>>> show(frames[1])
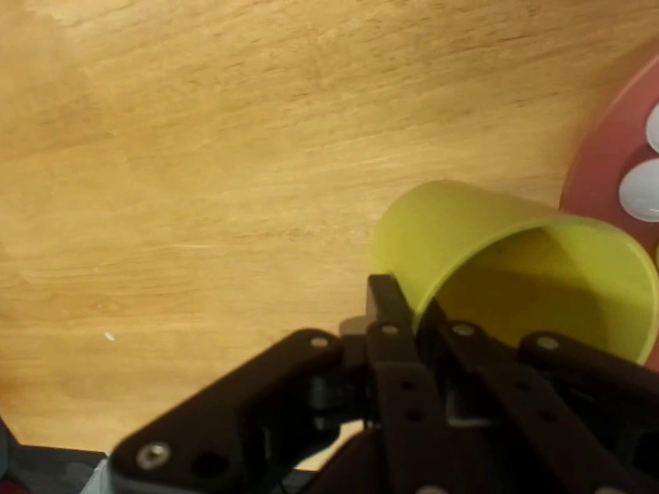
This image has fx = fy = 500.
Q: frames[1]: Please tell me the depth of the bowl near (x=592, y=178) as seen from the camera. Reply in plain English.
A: It's roughly 20.6 cm from the lens.
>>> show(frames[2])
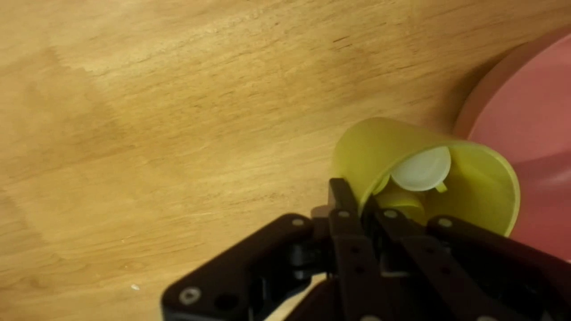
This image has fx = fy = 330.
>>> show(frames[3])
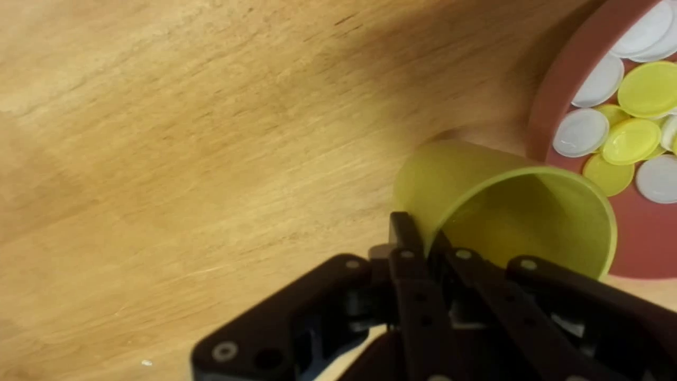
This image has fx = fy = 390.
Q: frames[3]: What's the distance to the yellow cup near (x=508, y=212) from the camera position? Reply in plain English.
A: Close to 20.3 cm.
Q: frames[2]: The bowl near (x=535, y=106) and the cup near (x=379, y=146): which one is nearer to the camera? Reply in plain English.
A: The cup is nearer.
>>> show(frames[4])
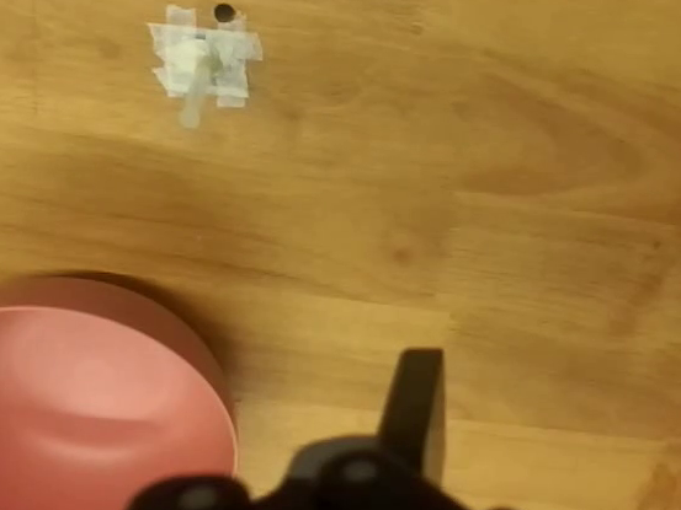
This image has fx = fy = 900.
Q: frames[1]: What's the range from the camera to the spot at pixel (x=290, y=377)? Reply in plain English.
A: Approximately 10.6 cm.
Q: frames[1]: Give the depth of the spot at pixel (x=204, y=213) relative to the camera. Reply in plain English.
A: Roughly 32.3 cm from the viewpoint.
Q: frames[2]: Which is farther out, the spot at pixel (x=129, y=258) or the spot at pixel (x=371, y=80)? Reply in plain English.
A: The farther one is the spot at pixel (x=129, y=258).
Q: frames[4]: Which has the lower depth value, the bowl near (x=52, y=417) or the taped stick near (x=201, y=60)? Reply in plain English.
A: the taped stick
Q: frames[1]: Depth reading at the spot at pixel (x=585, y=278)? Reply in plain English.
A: The camera is 17.6 cm from the spot at pixel (x=585, y=278).
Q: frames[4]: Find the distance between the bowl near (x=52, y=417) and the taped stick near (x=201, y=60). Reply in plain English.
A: Approximately 23.1 cm.
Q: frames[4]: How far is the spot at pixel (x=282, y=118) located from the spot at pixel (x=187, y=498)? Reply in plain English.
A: ~35.6 cm
